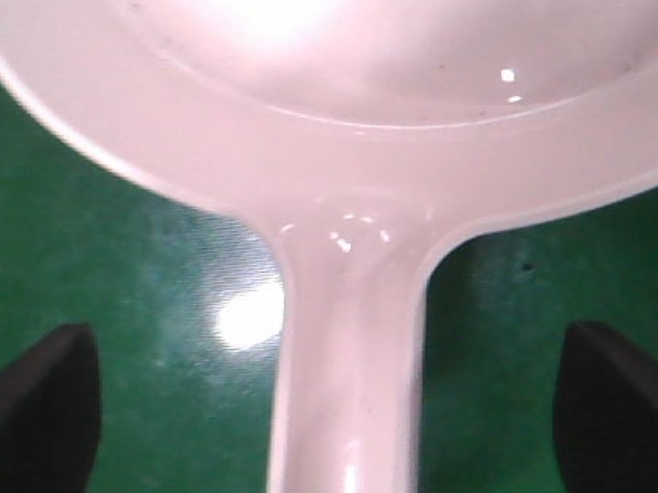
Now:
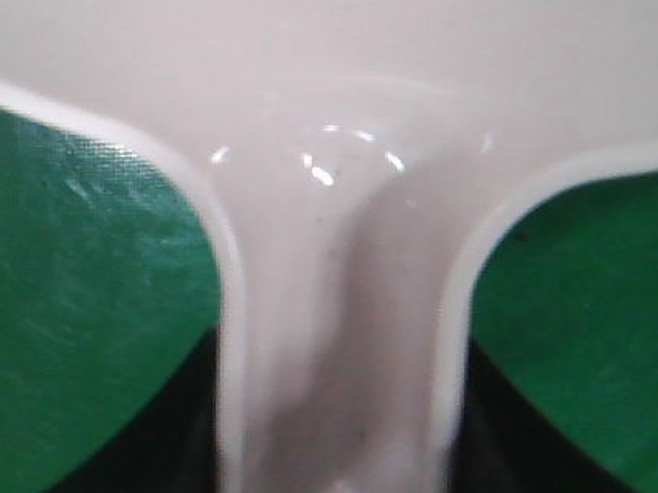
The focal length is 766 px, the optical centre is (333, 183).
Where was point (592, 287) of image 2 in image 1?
[603, 311]
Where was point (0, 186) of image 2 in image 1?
[139, 247]
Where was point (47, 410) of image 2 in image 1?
[162, 446]
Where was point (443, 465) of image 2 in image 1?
on the gripper
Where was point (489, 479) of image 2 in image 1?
on the gripper
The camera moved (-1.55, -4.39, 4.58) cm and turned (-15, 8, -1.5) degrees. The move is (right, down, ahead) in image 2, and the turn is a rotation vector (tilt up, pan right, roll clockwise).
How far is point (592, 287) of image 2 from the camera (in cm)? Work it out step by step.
In image 1: (603, 311)
Lens distortion: small
Corrected for the turn = (603, 311) rotated by (15, -8, 1.5) degrees = (485, 113)
Disparity in y = 113 - 287 = -174 px
Pixels from centre = 113 - 183 = -70 px
Depth = (focal length × move down - pixels from centre × move ahead) / disparity = (766 × (-4.39) - (-70) × 4.58) / (-174) = (-3362.74 - (-320.6)) / (-174) = -3042.14 / (-174) = 17.5 cm
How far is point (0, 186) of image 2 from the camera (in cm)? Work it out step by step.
In image 1: (139, 247)
Lens distortion: small
Corrected for the turn = (139, 247) rotated by (15, -8, 1.5) degrees = (17, 36)
Disparity in y = 36 - 186 = -150 px
Pixels from centre = 36 - 183 = -147 px
Depth = (focal length × move down - pixels from centre × move ahead) / disparity = (766 × (-4.39) - (-147) × 4.58) / (-150) = (-3362.74 - (-673.26)) / (-150) = -2689.48 / (-150) = 17.9 cm
